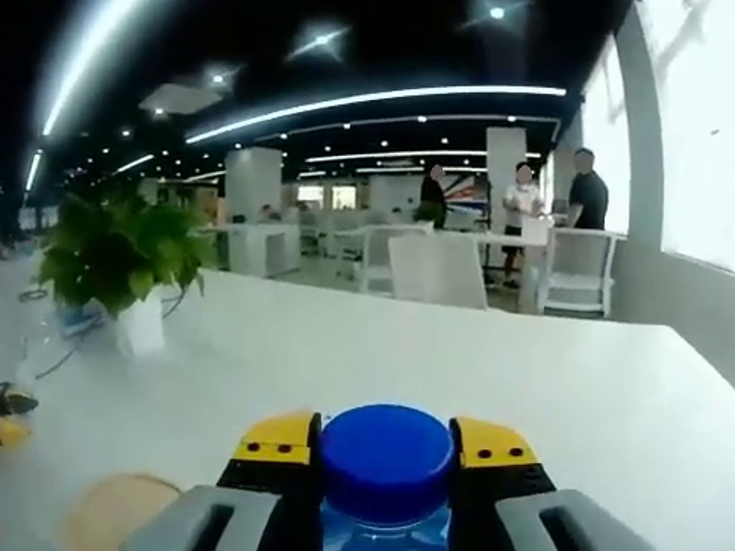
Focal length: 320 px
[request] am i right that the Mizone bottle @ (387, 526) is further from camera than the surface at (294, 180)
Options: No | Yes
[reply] No
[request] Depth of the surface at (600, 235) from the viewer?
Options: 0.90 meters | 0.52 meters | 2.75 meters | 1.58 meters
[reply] 1.58 meters
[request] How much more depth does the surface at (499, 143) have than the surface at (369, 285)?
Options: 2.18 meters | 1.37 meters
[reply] 2.18 meters
